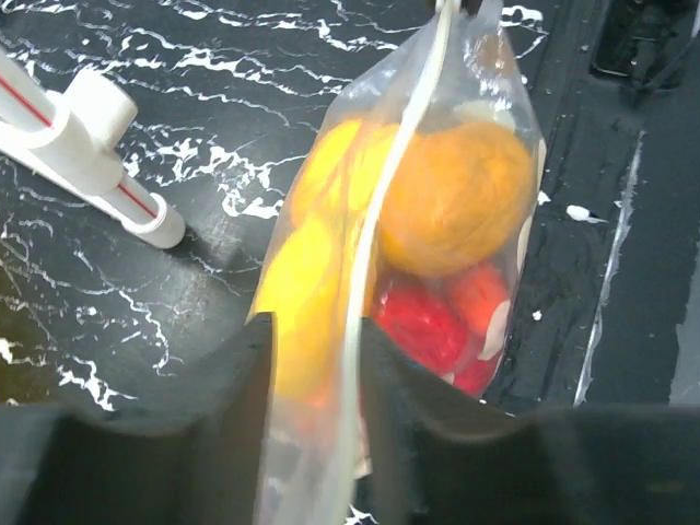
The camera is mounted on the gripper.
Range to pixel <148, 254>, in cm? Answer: 40.0 cm or so.
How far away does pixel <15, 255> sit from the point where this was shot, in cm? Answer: Roughly 41.1 cm.
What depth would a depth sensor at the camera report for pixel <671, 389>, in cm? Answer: I'd estimate 33.5 cm.
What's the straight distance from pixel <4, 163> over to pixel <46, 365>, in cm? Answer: Looks like 21.5 cm.
